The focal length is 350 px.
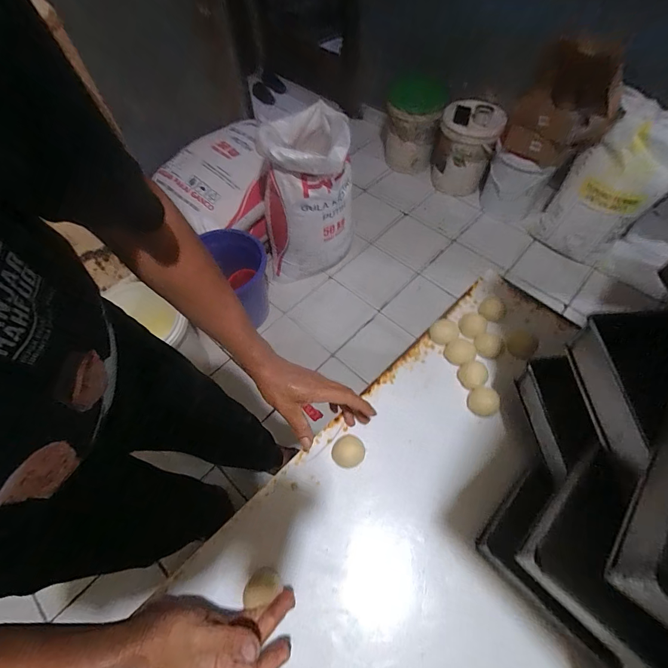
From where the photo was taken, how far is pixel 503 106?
1.694 metres

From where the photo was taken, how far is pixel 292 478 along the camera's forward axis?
48.9 cm

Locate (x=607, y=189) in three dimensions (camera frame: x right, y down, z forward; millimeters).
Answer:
(1117, -588, 1421)

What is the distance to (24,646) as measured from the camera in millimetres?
307

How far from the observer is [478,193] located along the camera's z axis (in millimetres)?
1873

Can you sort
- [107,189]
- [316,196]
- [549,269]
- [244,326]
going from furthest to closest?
[549,269], [316,196], [244,326], [107,189]

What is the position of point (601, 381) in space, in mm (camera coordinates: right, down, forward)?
(259, 46, 337)

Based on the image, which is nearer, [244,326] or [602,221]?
[244,326]

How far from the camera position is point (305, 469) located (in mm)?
495

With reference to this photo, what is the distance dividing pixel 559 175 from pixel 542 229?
0.776 ft

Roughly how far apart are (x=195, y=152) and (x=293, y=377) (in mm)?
1453

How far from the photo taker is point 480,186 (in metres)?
1.842

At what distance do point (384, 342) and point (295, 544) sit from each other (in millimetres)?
1215

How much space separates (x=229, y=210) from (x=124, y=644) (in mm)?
1460

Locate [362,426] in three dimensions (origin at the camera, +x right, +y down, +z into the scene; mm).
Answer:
(44, 141, 532)

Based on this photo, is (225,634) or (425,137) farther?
(425,137)

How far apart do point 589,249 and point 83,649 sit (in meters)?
2.018

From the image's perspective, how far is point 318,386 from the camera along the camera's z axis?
0.474 metres

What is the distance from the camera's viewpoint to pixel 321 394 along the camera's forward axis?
0.471m

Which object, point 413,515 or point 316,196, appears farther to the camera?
point 316,196

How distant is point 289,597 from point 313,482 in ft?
0.428

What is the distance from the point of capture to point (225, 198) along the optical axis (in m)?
1.490

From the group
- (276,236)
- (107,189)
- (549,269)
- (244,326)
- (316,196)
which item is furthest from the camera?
(549,269)
